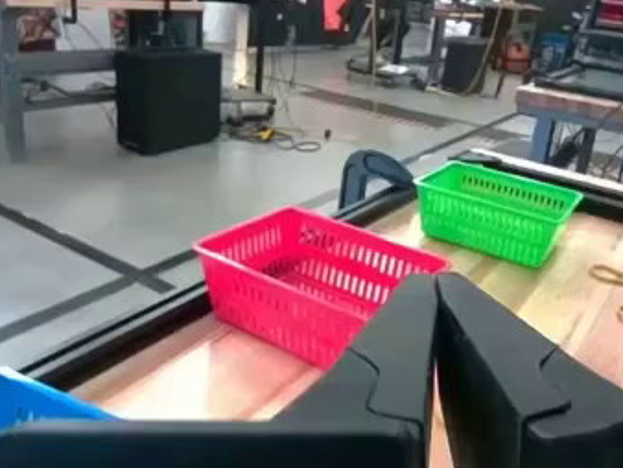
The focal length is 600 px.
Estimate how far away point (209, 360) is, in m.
0.383
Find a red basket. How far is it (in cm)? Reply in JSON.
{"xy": [282, 297], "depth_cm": 37.7}
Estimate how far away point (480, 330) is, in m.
0.081
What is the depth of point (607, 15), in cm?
272.7
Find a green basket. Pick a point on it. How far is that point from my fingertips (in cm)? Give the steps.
Where the fingertips would meet: pixel (439, 303), depth ≈ 11.0 cm
Green basket: pixel (496, 212), depth ≈ 56.9 cm
Ahead = object depth - fingertip depth = 56.9 - 11.0 = 45.9 cm
Right of the fingertips ≈ 9.7 cm
Down from the fingertips ≈ -0.6 cm
Distance = sqrt(ahead^2 + right^2 + down^2) = sqrt(45.9^2 + 9.7^2 + (-0.6)^2) = 46.9 cm
